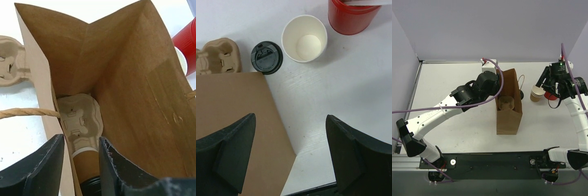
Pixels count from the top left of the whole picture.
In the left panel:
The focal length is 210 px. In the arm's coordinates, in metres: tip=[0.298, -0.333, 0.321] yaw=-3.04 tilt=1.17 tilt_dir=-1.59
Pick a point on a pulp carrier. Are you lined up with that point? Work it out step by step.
Pulp carrier: at (81, 122)
Going straight down, the gripper lands at: (45, 160)
Gap right in the picture ≈ 0.067 m
Gap up in the picture ≈ 0.081 m
Picture right, in the arm's axes = (cos(yaw), sin(yaw)) = (cos(-3.04), sin(-3.04)) = (-0.995, -0.101)
Picture up, in the arm's axes = (-sin(yaw), cos(yaw)) = (0.101, -0.995)
Move = gap right * picture right + gap up * picture up = 0.067 * (-0.995, -0.101) + 0.081 * (0.101, -0.995) = (-0.058, -0.087) m
New position = tip + move = (0.298, -0.333) + (-0.058, -0.087) = (0.240, -0.420) m
Length of the move = sqrt((-0.058)^2 + (-0.087)^2) = 0.105 m
Lined up (within 0.02 m)? 0.105 >= 0.02, so no
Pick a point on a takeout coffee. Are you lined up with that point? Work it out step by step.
Takeout coffee: at (89, 171)
Going straight down, the gripper lands at: (45, 160)
Gap right in the picture ≈ 0.069 m
Gap up in the picture ≈ -0.021 m
Picture right, in the arm's axes = (cos(yaw), sin(yaw)) = (cos(-3.04), sin(-3.04)) = (-0.995, -0.101)
Picture up, in the arm's axes = (-sin(yaw), cos(yaw)) = (0.101, -0.995)
Move = gap right * picture right + gap up * picture up = 0.069 * (-0.995, -0.101) + (-0.021) * (0.101, -0.995) = (-0.071, 0.014) m
New position = tip + move = (0.298, -0.333) + (-0.071, 0.014) = (0.227, -0.319) m
Length of the move = sqrt((-0.071)^2 + 0.014^2) = 0.072 m
Lined up (within 0.02 m)? 0.072 >= 0.02, so no
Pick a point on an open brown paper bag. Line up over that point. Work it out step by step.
Open brown paper bag: at (151, 92)
Going straight down, the gripper lands at: (45, 160)
Gap right in the picture ≈ 0.088 m
Gap up in the picture ≈ 0.061 m
Picture right, in the arm's axes = (cos(yaw), sin(yaw)) = (cos(-3.04), sin(-3.04)) = (-0.995, -0.101)
Picture up, in the arm's axes = (-sin(yaw), cos(yaw)) = (0.101, -0.995)
Move = gap right * picture right + gap up * picture up = 0.088 * (-0.995, -0.101) + 0.061 * (0.101, -0.995) = (-0.081, -0.070) m
New position = tip + move = (0.298, -0.333) + (-0.081, -0.070) = (0.217, -0.403) m
Length of the move = sqrt((-0.081)^2 + (-0.070)^2) = 0.107 m
Lined up to begin with (within 0.02 m)? 0.107 >= 0.02, so no
